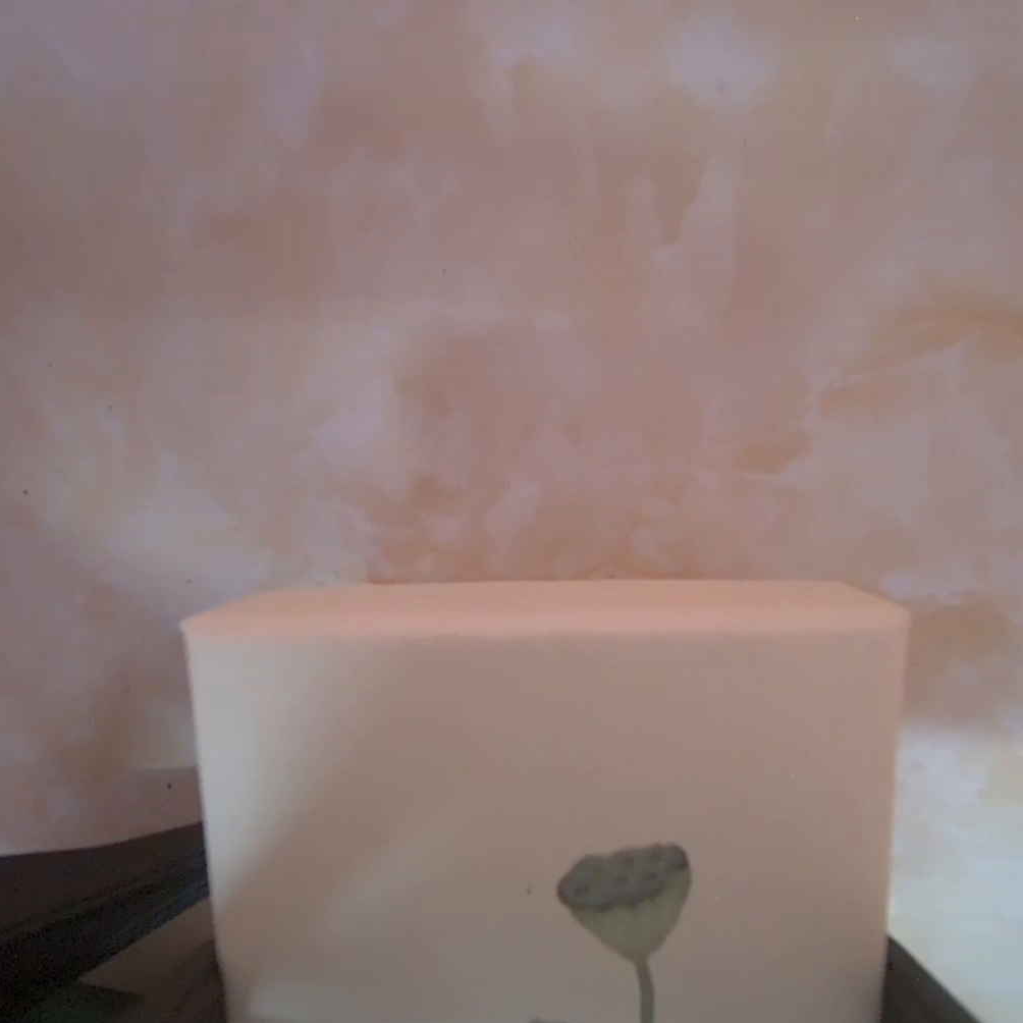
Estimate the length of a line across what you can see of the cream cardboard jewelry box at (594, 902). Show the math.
True span ≈ 7.8 cm
Endpoints: (211, 902), (885, 902)
Span in pixels = 885 − 211 = 674 px
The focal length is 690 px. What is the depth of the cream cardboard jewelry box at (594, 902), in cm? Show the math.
Distance = focal length × true span ÷ span in pixels = 690 × 7.8 ÷ 674 = 8.0 cm
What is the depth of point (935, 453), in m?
0.124
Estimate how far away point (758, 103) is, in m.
0.118
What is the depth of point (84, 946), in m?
0.115
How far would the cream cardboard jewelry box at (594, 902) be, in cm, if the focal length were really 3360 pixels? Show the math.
Distance = focal length × true span ÷ span in pixels = 3360 × 7.8 ÷ 674 = 38.9 cm
